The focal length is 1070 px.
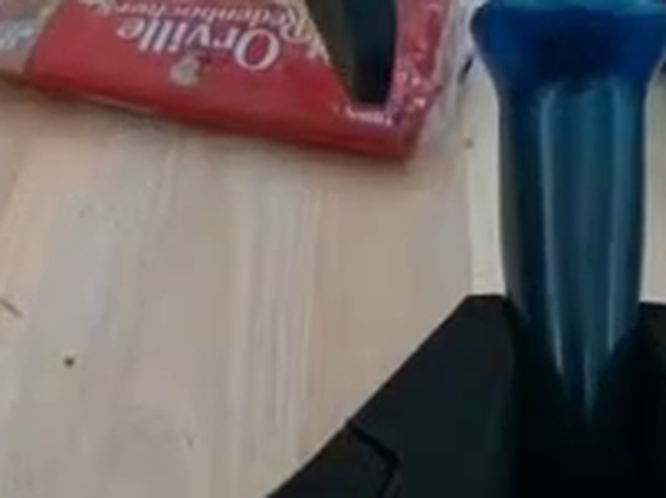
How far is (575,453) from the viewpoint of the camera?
0.09 metres

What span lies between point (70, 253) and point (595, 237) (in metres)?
0.24

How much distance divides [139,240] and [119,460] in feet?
0.24

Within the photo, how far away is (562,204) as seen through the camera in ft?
0.30

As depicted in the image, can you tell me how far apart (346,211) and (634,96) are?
238mm

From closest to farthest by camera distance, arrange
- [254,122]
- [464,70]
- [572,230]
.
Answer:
[572,230]
[254,122]
[464,70]

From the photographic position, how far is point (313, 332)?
0.30 metres

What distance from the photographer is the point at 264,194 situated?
0.33 meters

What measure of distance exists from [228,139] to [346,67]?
9.77 inches

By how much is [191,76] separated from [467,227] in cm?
10.1

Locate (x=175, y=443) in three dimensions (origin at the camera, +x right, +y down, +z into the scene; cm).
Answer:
(-3.8, 4.8, 27.3)

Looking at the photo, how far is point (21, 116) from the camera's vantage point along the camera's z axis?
351 millimetres

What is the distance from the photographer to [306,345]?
29.4 centimetres

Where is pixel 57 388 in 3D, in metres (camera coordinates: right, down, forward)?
(-0.069, 0.035, 0.283)

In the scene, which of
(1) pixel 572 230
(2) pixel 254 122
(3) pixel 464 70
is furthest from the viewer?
(3) pixel 464 70

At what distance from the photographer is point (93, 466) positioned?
0.27 meters

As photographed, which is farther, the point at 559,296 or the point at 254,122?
the point at 254,122

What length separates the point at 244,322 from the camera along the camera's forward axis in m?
0.30

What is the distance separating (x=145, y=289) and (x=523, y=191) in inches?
8.82

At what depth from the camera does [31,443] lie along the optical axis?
0.895ft

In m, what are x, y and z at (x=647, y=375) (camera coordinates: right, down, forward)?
(0.028, 0.011, 0.091)
